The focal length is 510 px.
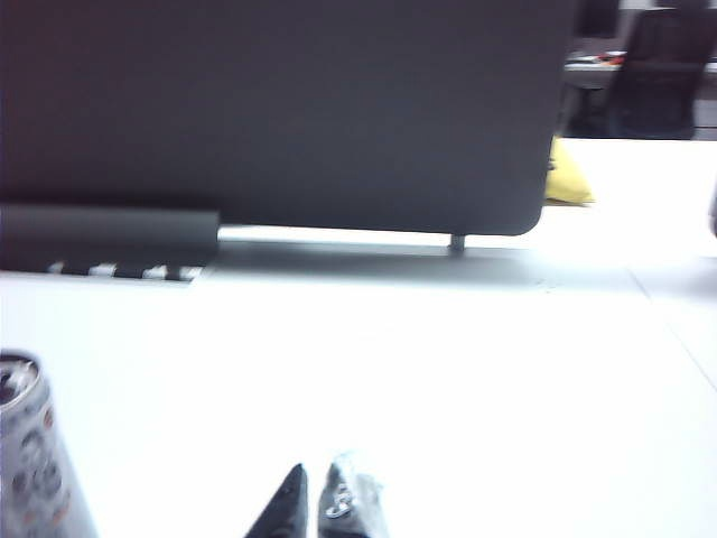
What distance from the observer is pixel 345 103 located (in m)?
0.598

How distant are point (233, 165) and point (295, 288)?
0.625 feet

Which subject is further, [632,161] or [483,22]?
[632,161]

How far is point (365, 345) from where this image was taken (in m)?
0.478

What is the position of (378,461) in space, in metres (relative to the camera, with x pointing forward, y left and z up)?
(0.350, -0.009, -0.133)

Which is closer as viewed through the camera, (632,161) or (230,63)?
(230,63)

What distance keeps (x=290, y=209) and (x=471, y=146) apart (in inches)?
9.57

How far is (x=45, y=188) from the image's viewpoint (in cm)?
70.3

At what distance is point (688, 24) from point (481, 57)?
131.48 inches

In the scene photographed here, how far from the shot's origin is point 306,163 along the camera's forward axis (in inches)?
25.17

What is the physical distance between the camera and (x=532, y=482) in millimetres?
332

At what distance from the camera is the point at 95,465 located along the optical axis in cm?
35.0

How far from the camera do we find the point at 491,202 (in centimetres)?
63.4

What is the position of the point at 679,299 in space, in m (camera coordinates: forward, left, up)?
(0.554, -0.340, -0.035)

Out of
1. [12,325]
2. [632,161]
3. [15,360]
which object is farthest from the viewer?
[632,161]

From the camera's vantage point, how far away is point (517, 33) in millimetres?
543

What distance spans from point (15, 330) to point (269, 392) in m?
0.289

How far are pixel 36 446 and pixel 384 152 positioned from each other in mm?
499

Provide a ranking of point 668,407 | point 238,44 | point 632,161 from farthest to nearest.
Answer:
point 632,161
point 238,44
point 668,407

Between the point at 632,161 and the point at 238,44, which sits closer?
the point at 238,44

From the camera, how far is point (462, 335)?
493 mm

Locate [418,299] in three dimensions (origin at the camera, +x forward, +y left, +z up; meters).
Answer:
(0.560, -0.059, -0.036)

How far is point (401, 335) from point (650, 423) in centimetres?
21.5
